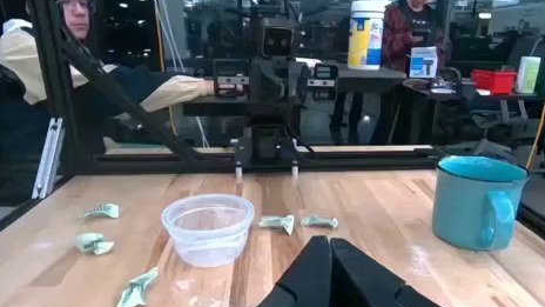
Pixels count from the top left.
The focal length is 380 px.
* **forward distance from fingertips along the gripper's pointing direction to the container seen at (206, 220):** 14 in.
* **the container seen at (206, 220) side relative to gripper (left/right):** Left.
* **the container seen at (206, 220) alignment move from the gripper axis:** 5 in left, then 6 in down.
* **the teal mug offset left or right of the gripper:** 8 in right.
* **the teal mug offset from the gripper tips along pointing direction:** 12 in.
